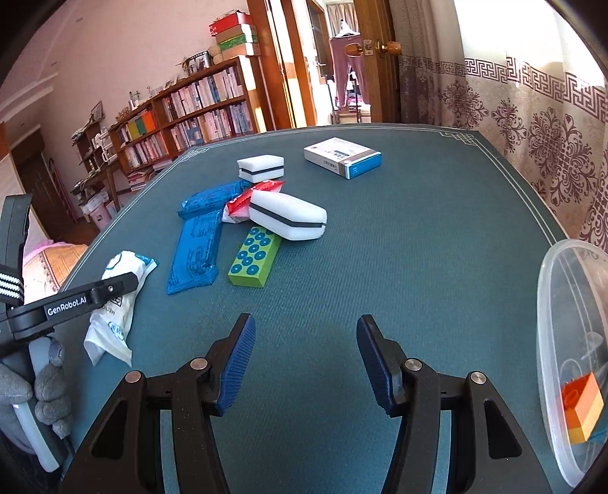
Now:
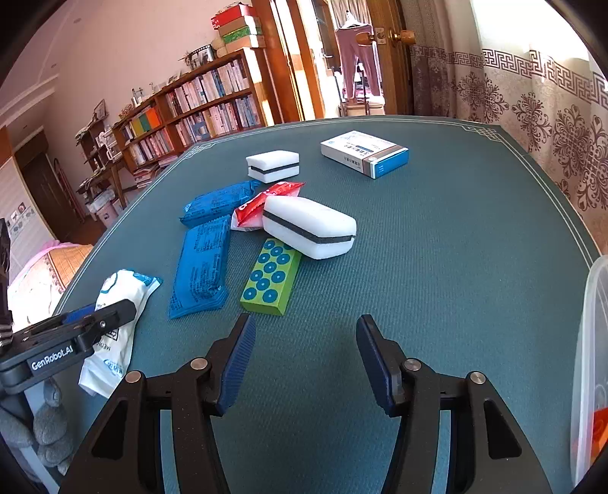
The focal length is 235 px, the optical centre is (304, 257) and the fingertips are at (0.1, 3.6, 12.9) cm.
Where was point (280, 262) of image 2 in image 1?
[262, 244]
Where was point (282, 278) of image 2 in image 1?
[263, 256]
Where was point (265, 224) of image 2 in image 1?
[251, 214]
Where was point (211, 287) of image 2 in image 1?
[204, 264]
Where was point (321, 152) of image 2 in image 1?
[304, 156]
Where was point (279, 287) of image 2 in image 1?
[261, 263]
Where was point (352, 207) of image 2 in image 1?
[328, 203]
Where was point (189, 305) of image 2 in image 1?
[185, 281]
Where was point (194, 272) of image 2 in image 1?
[190, 253]
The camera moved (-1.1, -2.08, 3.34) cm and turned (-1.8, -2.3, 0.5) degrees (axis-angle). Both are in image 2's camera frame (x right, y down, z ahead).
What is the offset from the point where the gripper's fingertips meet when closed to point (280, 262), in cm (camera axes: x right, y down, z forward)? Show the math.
In image 1: (262, 244)
Lens distortion: small
With the camera's turn undone = (262, 244) rotated by (1.8, 2.3, -0.5) degrees = (271, 237)
Disparity in y = 237 - 262 = -25 px
Pixels from centre = 237 - 257 = -20 px
Depth = (focal length · move down - pixels from centre · move ahead) / disparity = (235 · (-2.08) - (-20) · 3.34) / (-25) = (-488.8 - (-66.8)) / (-25) = -422 / (-25) = 16.9 cm
Right of the camera = (x - centre x) · depth / focal length = (280 - 304) · 16.9 / 235 = -1.7 cm
Down from the camera = (y - centre y) · depth / focal length = (262 - 257) · 16.9 / 235 = 0.4 cm
From the fingertips = (right, down, depth) - fingertips = (-1.7, 0.4, 16.9) - (0.1, 3.6, 12.9) = (-1.8, -3.2, 4.0) cm
Between the fingers? no
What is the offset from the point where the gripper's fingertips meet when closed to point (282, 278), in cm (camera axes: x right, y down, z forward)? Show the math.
In image 1: (263, 256)
Lens distortion: small
With the camera's turn undone = (263, 256) rotated by (1.8, 2.3, -0.5) degrees = (273, 249)
Disparity in y = 249 - 278 = -29 px
Pixels from centre = 249 - 257 = -8 px
Depth = (focal length · move down - pixels from centre · move ahead) / disparity = (235 · (-2.08) - (-8) · 3.34) / (-29) = (-488.8 - (-26.72)) / (-29) = -462.08 / (-29) = 15.9 cm
Right of the camera = (x - centre x) · depth / focal length = (282 - 304) · 15.9 / 235 = -1.5 cm
Down from the camera = (y - centre y) · depth / focal length = (278 - 257) · 15.9 / 235 = 1.4 cm
From the fingertips = (right, down, depth) - fingertips = (-1.5, 1.4, 15.9) - (0.1, 3.6, 12.9) = (-1.6, -2.2, 3.0) cm
Between the fingers? no
